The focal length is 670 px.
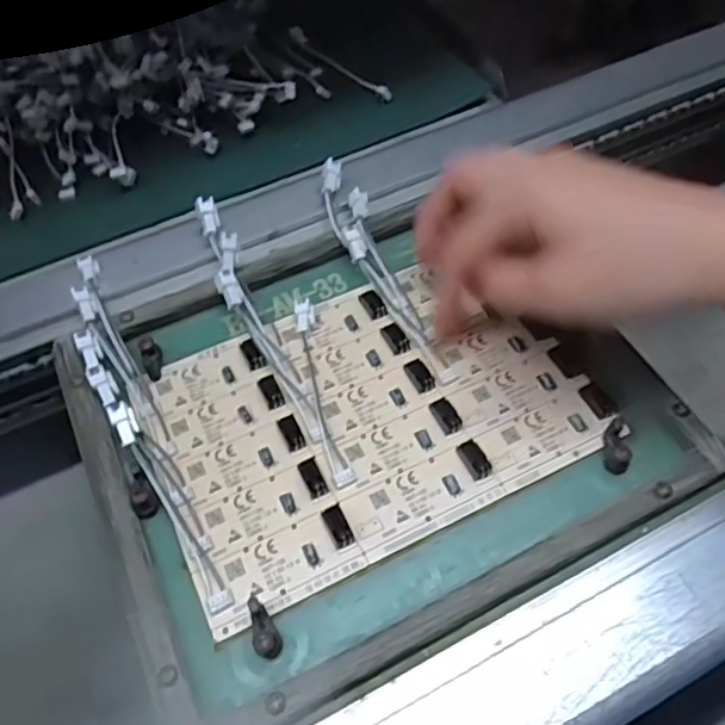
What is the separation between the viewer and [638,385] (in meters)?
0.30

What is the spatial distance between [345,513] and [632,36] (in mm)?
525

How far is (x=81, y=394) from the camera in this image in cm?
30.3

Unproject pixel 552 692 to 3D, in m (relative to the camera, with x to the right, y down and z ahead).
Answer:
(0.066, 0.115, 0.232)

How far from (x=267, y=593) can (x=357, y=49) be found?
0.35m

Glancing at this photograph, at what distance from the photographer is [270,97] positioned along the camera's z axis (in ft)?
1.33

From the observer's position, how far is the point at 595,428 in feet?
0.97

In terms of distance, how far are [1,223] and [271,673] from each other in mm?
283

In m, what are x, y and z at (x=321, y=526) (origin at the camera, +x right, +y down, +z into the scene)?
(-0.017, 0.068, 0.275)

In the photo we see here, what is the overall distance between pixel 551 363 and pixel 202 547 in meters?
0.18

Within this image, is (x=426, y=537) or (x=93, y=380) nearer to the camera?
(x=426, y=537)

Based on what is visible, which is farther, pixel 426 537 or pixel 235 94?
pixel 235 94

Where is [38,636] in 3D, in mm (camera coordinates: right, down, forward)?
(-177, 149, 363)

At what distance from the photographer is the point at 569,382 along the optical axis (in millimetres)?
310

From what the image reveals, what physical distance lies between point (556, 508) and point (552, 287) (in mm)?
93

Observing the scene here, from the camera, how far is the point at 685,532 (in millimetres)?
264

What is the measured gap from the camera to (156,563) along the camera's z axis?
26.9 centimetres

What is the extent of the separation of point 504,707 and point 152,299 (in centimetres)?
24.1

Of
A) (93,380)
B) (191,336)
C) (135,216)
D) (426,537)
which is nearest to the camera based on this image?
(426,537)

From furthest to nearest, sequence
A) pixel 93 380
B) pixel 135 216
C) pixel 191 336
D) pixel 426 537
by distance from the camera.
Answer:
1. pixel 135 216
2. pixel 191 336
3. pixel 93 380
4. pixel 426 537

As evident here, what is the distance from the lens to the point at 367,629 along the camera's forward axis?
254mm

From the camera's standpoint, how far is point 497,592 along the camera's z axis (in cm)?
25.2

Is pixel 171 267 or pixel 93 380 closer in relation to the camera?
pixel 93 380
